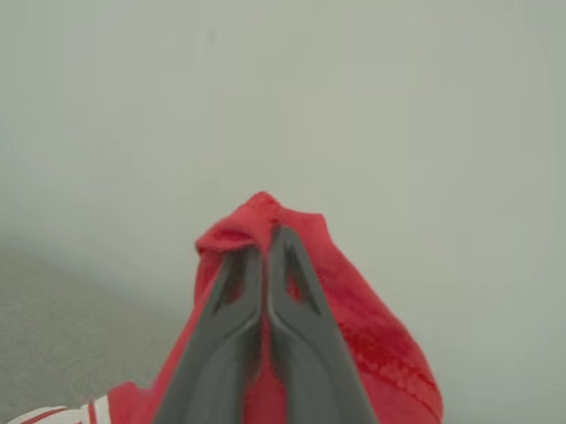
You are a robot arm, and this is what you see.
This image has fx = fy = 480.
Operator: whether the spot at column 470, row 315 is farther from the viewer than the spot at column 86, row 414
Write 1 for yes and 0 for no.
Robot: 1
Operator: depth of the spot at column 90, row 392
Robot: 336 millimetres
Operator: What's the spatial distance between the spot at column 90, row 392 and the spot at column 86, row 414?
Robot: 73 millimetres
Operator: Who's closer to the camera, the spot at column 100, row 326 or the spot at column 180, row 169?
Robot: the spot at column 100, row 326
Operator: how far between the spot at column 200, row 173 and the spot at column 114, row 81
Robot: 146 millimetres
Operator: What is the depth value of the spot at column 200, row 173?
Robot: 548 millimetres
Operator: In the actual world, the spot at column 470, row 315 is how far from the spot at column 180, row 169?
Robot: 356 millimetres
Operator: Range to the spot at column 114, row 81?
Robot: 555 millimetres
